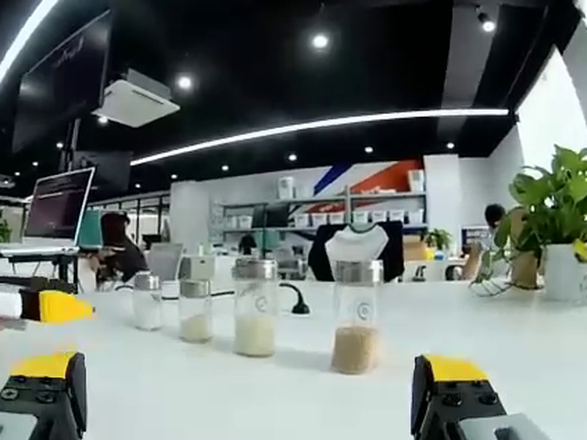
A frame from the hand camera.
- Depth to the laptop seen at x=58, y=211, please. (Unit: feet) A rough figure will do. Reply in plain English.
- About 2 feet from the camera.
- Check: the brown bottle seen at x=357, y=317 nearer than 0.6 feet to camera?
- no
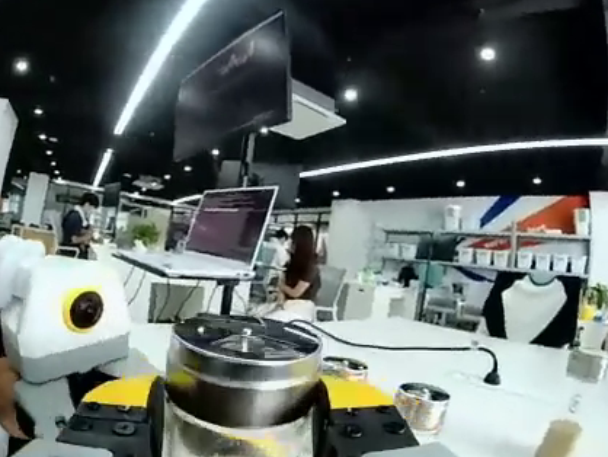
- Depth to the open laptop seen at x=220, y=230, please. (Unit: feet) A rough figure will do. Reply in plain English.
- About 3 feet from the camera.
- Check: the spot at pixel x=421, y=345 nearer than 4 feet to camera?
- yes
